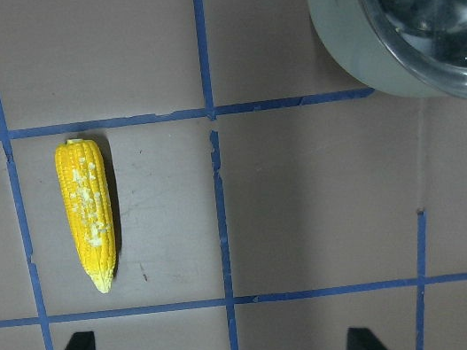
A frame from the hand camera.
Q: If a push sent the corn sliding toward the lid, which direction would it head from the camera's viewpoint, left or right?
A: right
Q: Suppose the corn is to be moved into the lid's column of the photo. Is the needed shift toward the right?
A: yes
